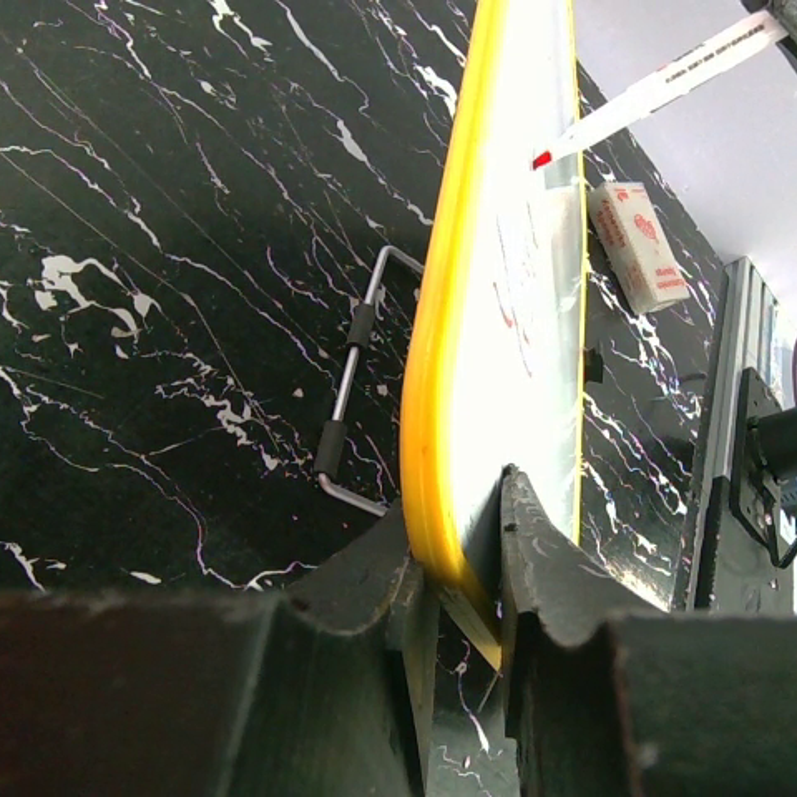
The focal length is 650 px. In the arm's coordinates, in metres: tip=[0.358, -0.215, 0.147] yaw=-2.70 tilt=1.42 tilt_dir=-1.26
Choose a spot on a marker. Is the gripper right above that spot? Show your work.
Marker: at (756, 32)
Going straight down, the gripper lands at: (225, 586)
Error right in the picture ≈ 0.043 m
Error up in the picture ≈ 0.130 m
Picture right, in the arm's axes = (cos(yaw), sin(yaw)) = (cos(-2.70), sin(-2.70)) = (-0.904, -0.427)
Picture up, in the arm's axes = (-sin(yaw), cos(yaw)) = (0.427, -0.904)
Move = error right × picture right + error up × picture up = 0.043 × (-0.904, -0.427) + 0.130 × (0.427, -0.904) = (0.017, -0.136) m
Target = tip + move = (0.358, -0.215) + (0.017, -0.136) = (0.375, -0.351) m
Distance to move = √(0.017² + (-0.136)²) = 0.137 m
Lined up (within 0.02 m)? 0.137 ≥ 0.02, so no
